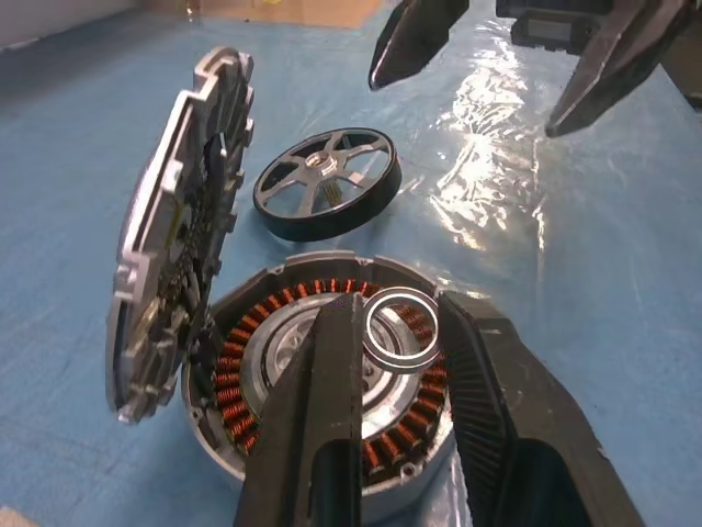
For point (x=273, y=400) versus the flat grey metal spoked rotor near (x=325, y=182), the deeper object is the flat grey metal spoked rotor near (x=325, y=182).
